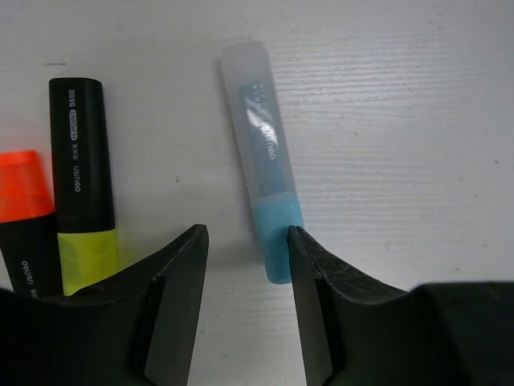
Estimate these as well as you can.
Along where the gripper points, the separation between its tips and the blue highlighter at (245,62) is 6.7 centimeters.
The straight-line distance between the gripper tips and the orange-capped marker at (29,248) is 10.5 centimeters.
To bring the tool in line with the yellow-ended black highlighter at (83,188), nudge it left.
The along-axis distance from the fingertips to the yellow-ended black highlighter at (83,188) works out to 1.5 centimeters.
